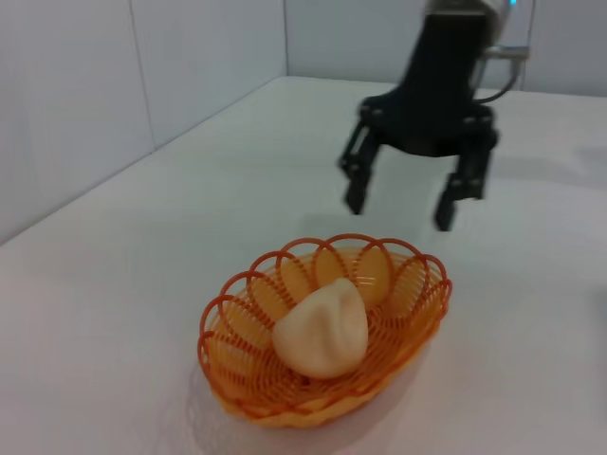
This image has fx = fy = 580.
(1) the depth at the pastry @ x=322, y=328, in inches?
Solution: 12.9
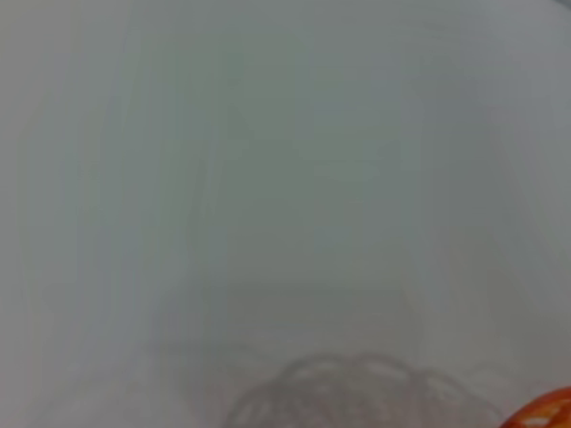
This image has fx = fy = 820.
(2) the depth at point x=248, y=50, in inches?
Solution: 11.7
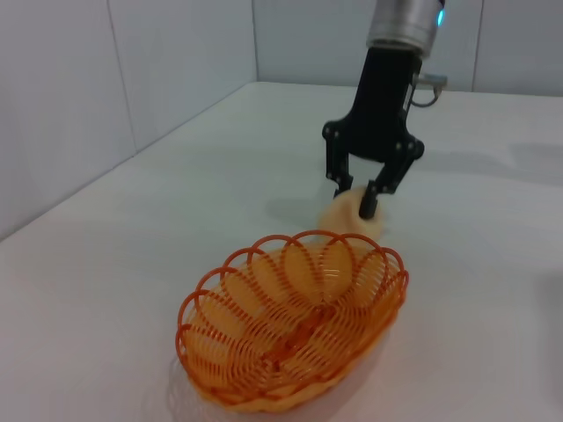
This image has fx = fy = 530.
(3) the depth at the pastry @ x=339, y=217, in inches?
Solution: 18.3
